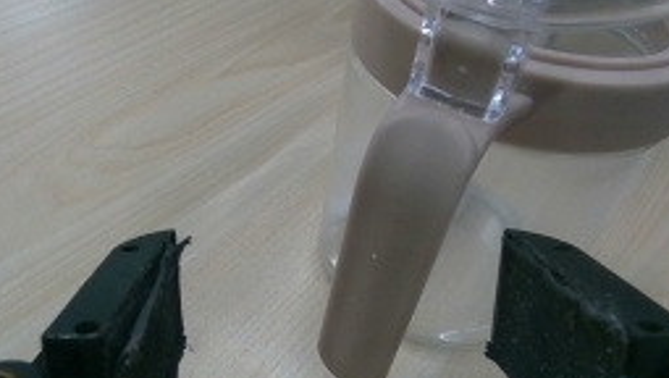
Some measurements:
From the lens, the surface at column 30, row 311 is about 16 centimeters away.
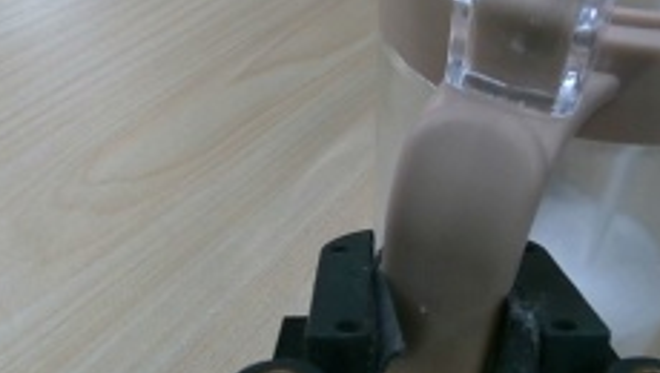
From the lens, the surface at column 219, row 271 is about 17 centimeters away.
